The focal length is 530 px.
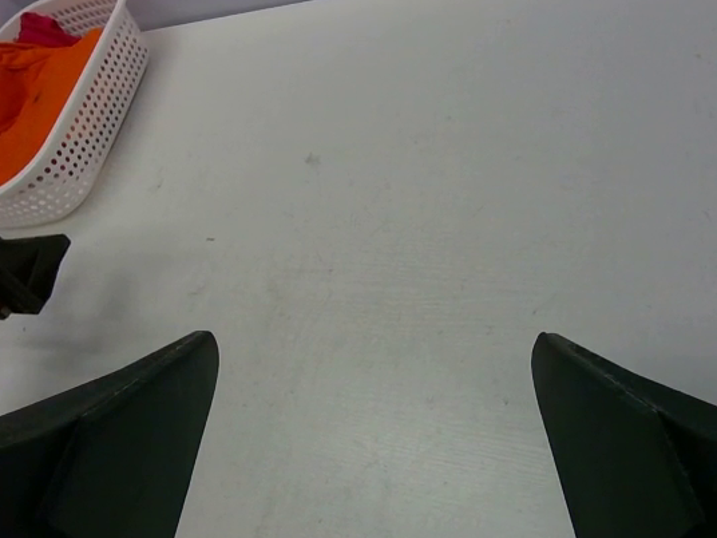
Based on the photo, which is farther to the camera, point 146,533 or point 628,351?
point 628,351

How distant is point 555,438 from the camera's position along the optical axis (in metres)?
0.13

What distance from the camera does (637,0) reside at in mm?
476

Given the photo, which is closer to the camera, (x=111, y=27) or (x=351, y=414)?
(x=351, y=414)

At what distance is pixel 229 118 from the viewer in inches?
24.19

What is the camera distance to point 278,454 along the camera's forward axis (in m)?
0.40

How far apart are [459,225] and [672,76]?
0.708 ft

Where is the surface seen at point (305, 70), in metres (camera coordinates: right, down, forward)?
(-0.060, -0.228, 0.605)

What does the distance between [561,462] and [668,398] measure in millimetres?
41

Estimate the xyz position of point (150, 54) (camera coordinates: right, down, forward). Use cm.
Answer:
(-29.4, -30.4, 75.0)

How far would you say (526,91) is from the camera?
1.553 ft

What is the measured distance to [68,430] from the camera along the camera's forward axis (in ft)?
0.27

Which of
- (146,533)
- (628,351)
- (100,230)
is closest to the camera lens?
(146,533)

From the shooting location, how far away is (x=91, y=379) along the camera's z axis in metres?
0.50

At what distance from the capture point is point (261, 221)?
20.40 inches

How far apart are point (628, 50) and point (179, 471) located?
495 millimetres

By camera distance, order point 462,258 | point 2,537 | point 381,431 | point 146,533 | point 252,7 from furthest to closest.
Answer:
1. point 252,7
2. point 462,258
3. point 381,431
4. point 146,533
5. point 2,537

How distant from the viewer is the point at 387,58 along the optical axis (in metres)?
0.56

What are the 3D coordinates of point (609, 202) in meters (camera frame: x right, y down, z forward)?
(0.191, -0.050, 0.394)

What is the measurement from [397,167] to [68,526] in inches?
17.07

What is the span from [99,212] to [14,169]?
6.04 inches

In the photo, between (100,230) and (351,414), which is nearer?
(351,414)

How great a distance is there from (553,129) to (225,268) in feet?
1.06
